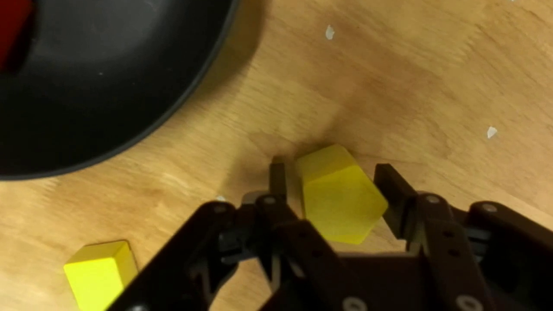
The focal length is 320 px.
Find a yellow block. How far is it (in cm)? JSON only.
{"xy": [341, 203], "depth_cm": 14.3}
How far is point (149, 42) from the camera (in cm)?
15.2
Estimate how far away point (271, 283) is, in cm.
10.9
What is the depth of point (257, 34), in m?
0.16
